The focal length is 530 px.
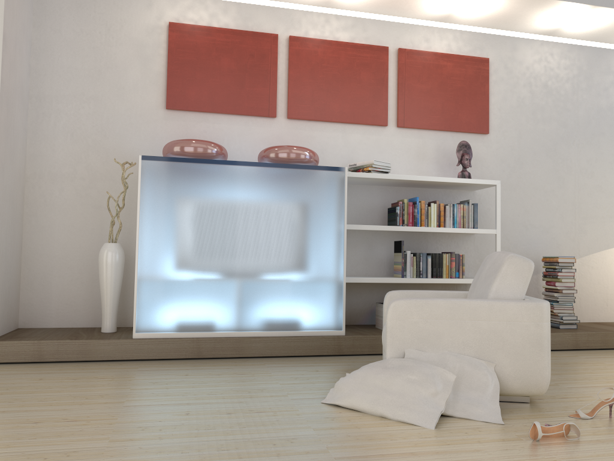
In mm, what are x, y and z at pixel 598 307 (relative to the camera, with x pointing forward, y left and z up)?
(5728, -3136, -824)

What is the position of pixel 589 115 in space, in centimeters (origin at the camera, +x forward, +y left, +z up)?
(582, -309, 126)

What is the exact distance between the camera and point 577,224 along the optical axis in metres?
5.72

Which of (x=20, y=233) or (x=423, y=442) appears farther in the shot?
(x=20, y=233)

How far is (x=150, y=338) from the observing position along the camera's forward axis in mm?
4035

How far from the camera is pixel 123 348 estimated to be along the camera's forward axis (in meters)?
3.96

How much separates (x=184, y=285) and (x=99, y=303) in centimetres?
100

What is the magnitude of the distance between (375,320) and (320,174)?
163 centimetres

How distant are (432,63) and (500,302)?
3215 millimetres

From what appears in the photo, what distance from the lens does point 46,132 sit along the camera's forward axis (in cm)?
457

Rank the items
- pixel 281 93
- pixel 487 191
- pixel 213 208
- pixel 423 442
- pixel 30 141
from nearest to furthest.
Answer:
pixel 423 442 < pixel 213 208 < pixel 30 141 < pixel 281 93 < pixel 487 191

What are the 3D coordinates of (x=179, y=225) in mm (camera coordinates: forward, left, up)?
(4121, 988, 40)

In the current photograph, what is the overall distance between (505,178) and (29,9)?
472 centimetres

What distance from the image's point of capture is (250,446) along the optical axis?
2238mm

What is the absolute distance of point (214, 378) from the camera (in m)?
3.47

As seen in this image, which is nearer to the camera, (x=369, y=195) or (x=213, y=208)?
(x=213, y=208)

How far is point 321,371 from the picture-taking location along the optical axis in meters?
3.75

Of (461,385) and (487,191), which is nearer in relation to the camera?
(461,385)

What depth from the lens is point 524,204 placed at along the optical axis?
558 centimetres

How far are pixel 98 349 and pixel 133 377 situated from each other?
623 mm

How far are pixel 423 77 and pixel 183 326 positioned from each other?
3.35m

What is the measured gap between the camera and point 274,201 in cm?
430

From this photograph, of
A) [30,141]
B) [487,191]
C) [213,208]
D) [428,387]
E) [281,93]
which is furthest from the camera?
[487,191]
